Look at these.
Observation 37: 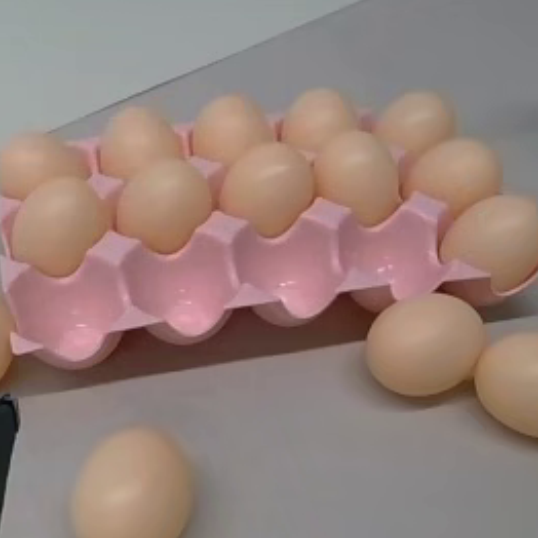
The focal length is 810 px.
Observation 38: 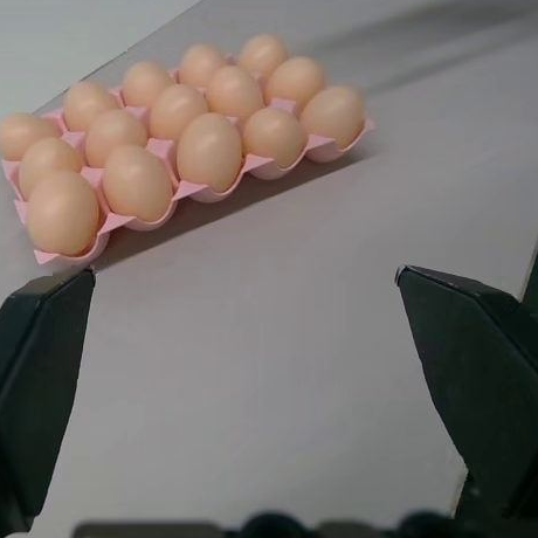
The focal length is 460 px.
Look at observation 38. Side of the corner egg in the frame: left.
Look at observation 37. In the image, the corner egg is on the right.
